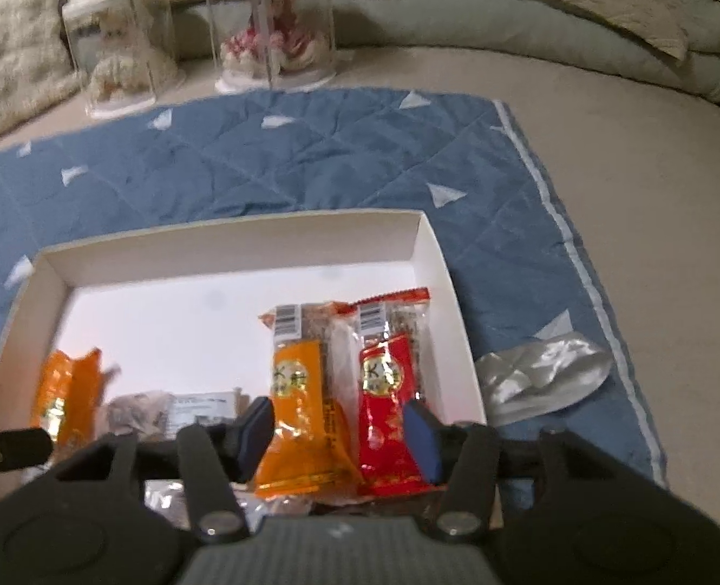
- Which is nearer in depth, the red bar located at [387, 386] or pixel [404, 28]?
A) the red bar located at [387, 386] B) pixel [404, 28]
- A
- Which is nearer in depth, pixel [644, 138] or the crumpled silver wrapper located at [541, 375]?
A) the crumpled silver wrapper located at [541, 375] B) pixel [644, 138]
- A
- Which is nearer in depth, pixel [334, 281] or pixel [205, 578]?
A) pixel [334, 281] B) pixel [205, 578]
- B
